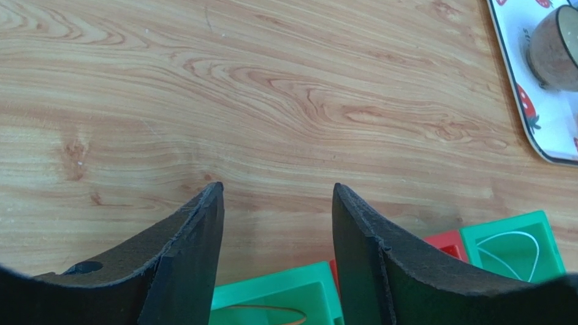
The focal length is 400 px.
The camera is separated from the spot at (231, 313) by 27.9 centimeters.
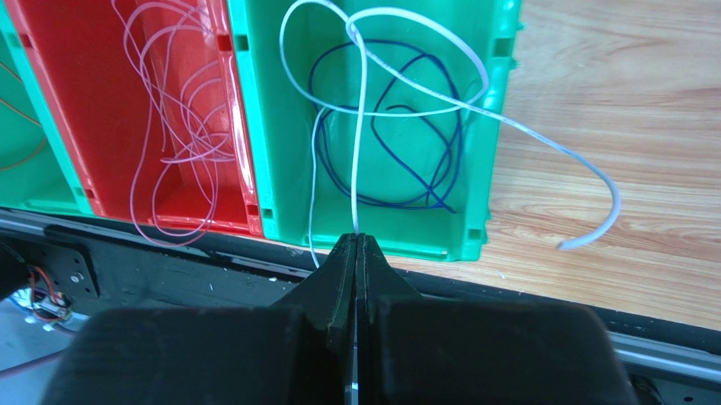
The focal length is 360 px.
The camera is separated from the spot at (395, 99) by 23.6 centimeters.
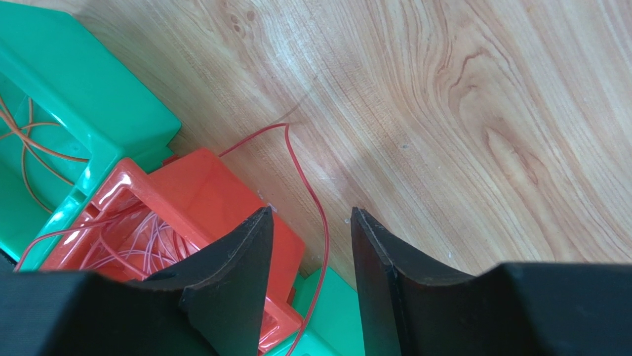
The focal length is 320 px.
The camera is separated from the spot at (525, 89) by 17.9 centimeters.
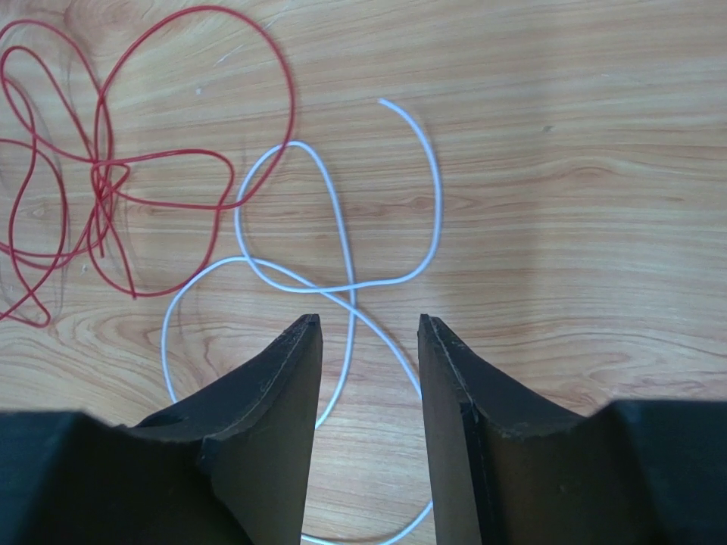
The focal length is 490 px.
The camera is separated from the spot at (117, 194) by 26.6 centimeters.
